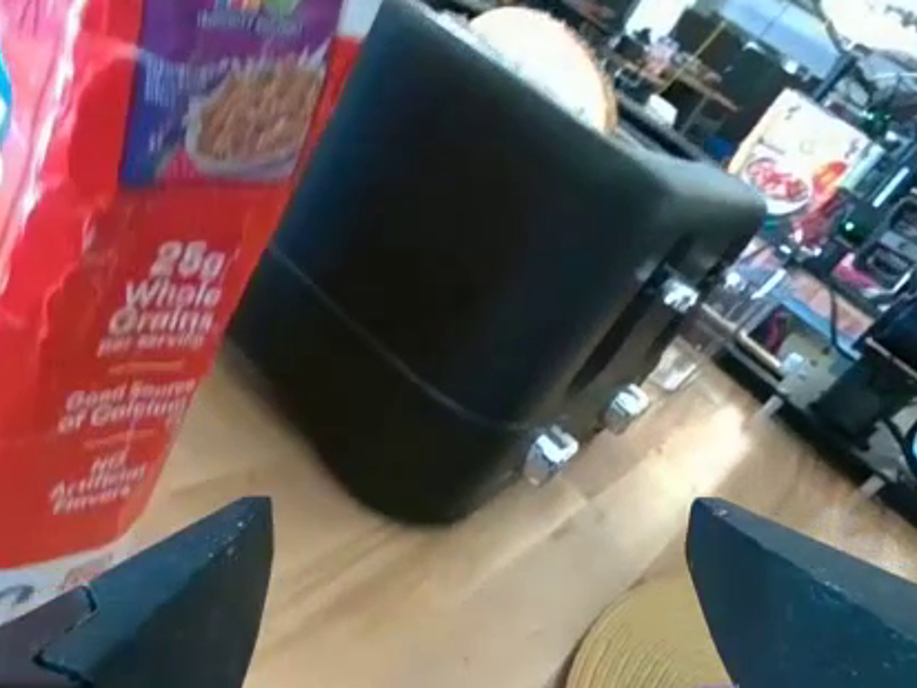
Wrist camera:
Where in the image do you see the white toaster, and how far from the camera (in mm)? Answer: There isn't a white toaster in this view.
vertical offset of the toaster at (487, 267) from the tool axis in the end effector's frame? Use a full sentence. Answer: The end-effector-frame vertical offset from the gripper line to the toaster at (487, 267) comes out to 15 millimetres up.
